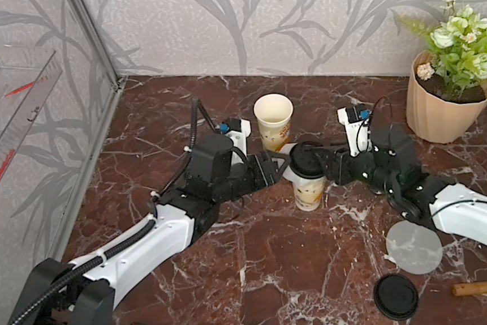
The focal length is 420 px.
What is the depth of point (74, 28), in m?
1.07
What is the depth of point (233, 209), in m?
0.96
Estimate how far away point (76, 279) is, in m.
0.45
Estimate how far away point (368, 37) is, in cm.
117.3
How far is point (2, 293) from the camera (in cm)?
81.1
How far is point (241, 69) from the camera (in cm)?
125.6
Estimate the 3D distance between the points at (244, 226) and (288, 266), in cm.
13.5
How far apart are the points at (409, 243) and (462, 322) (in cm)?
17.6
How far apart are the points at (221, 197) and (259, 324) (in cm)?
29.1
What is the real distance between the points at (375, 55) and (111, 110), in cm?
78.0
